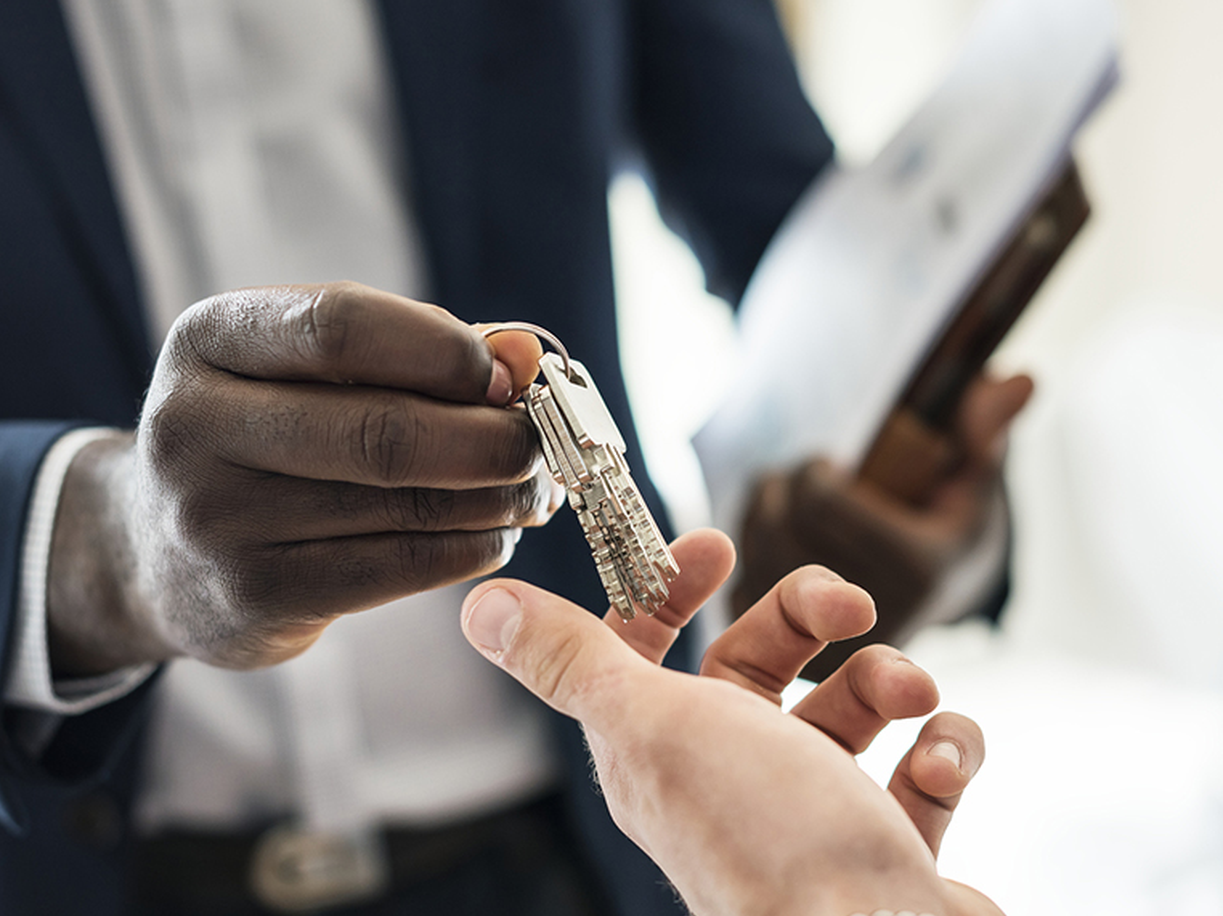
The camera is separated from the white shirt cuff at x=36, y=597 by thirty-three centimetres.
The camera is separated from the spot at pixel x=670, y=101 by sixty centimetres.
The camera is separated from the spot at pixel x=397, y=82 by forty-two centimetres.
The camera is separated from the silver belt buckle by forty-seven centimetres.
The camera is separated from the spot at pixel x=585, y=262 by forty-five centimetres.
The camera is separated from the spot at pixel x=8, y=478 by thirty-three centimetres.
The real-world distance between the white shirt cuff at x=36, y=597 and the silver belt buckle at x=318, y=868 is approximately nineteen centimetres.
